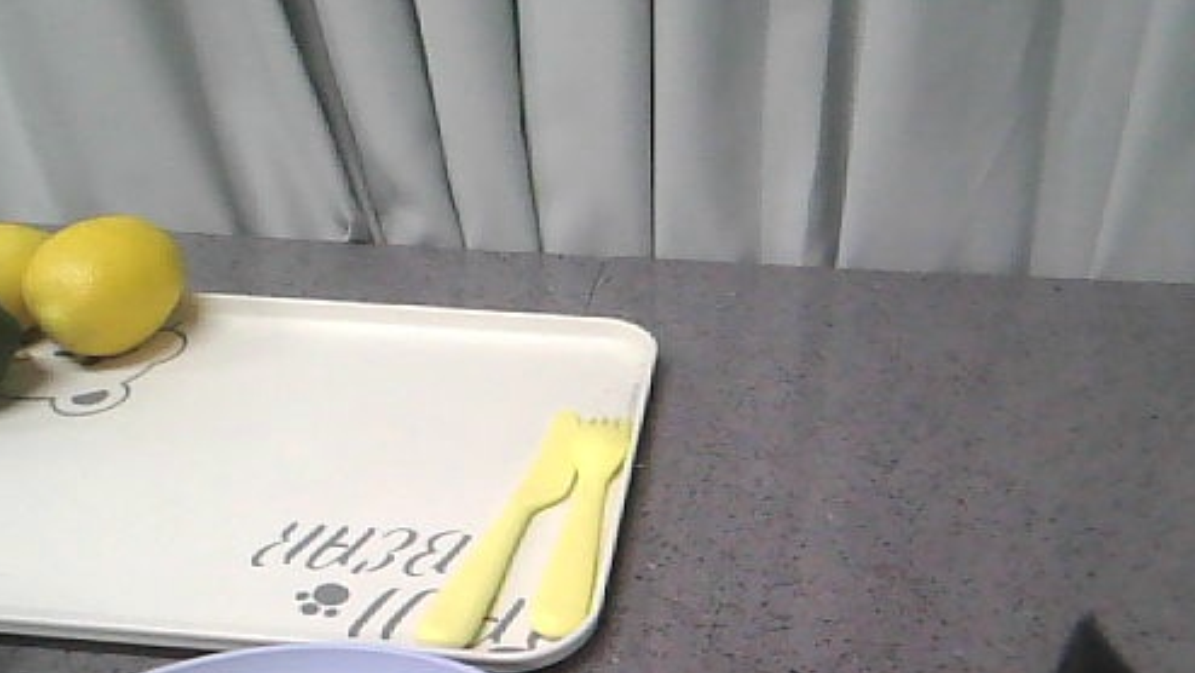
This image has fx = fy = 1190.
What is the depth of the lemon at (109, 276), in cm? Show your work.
Actual size ≈ 7.5 cm
Edge pixels: (50, 336), (158, 228)
Apparent size = √((158 − 50)² + (336 − 228)²) = 153 px
Distance from the camera = focal length × actual size ÷ apparent size = 1190 × 7.5 ÷ 153 = 58.3 cm
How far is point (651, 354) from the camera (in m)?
0.60
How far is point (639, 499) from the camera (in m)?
0.52
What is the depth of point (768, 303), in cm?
67.7
